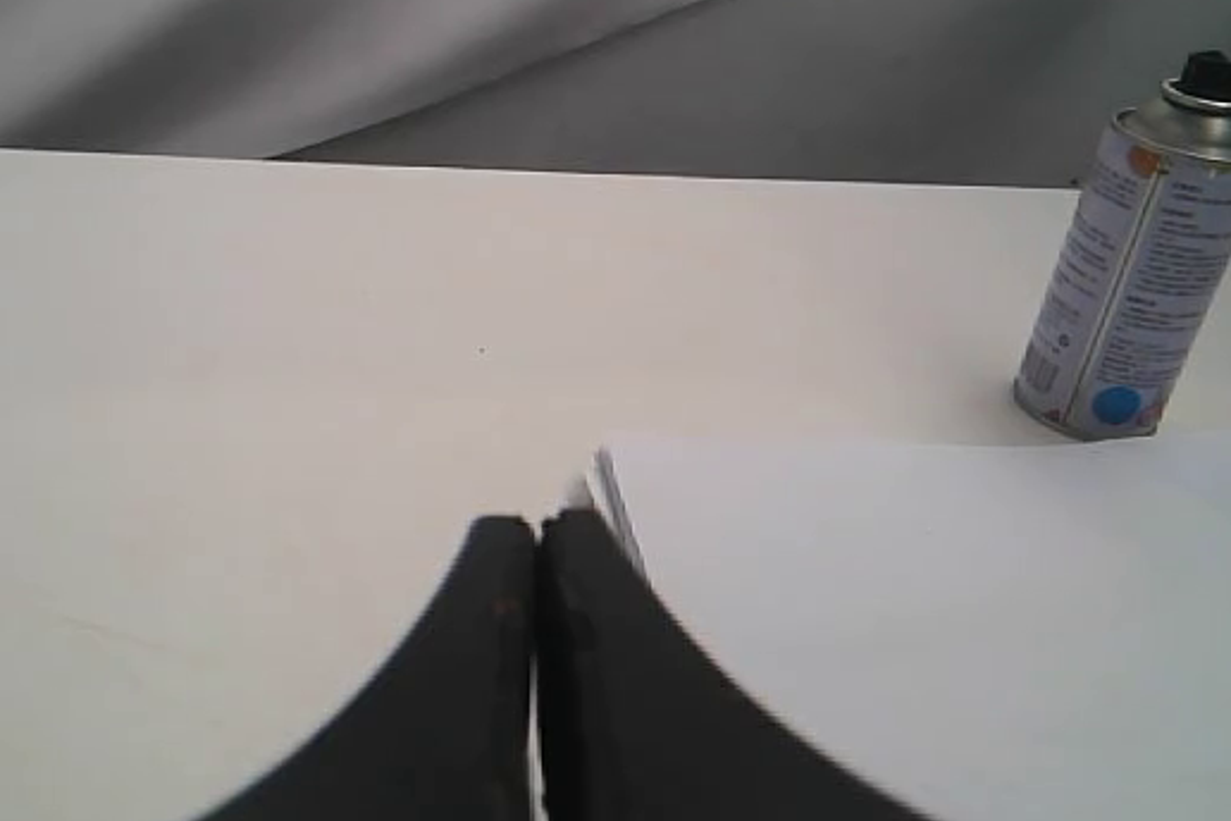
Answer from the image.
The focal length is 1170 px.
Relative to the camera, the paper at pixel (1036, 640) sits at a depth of 38.9cm.
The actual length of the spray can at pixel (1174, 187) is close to 15.9cm.
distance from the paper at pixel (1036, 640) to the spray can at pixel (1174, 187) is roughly 17.5cm
